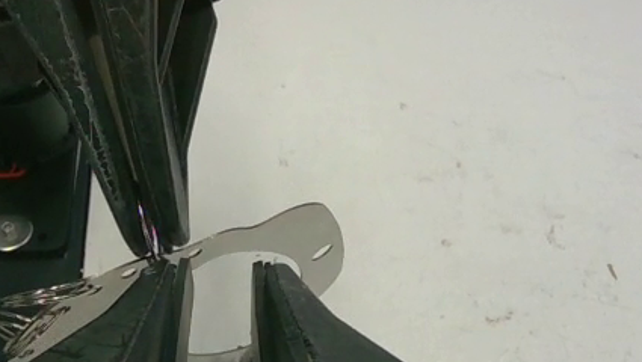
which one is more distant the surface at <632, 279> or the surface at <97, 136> surface at <632, 279>
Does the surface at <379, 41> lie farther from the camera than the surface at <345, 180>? Yes.
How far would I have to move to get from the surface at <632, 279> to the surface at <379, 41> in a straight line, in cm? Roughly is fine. 28
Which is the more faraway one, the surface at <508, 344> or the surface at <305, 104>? surface at <305, 104>
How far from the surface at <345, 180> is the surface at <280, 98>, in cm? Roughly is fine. 10
